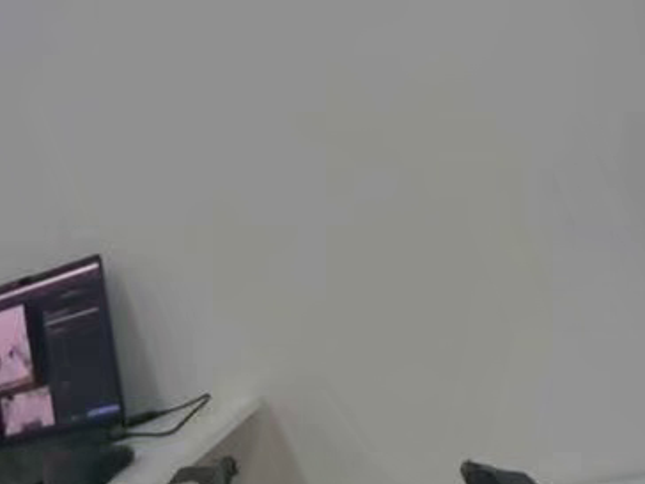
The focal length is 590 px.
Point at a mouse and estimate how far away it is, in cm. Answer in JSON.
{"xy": [80, 468], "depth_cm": 58.4}
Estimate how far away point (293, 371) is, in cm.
81.2
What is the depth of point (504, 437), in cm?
74.4
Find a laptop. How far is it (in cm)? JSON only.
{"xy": [20, 341], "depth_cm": 89.2}
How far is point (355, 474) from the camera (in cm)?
80.9
